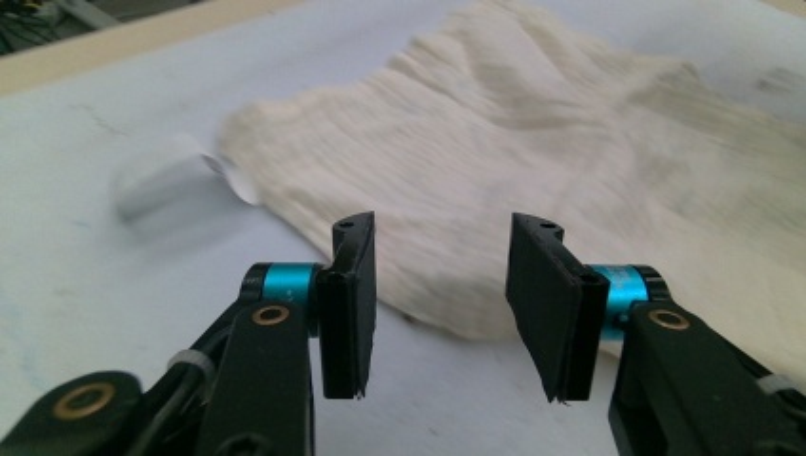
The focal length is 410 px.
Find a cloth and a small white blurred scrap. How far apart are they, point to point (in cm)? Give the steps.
Cloth: pixel (571, 162), depth ≈ 24.6 cm
Small white blurred scrap: pixel (162, 187), depth ≈ 20.1 cm
Gap in the image plane ≈ 22.0 cm
Depth gap = 24.6 - 20.1 = 4.5 cm
Distance = √(gap in the image plane² + depth gap²) = √(22.0² + 4.5²) = 22.5 cm
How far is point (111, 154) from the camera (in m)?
0.211
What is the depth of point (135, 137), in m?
0.220
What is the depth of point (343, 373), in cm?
7.7
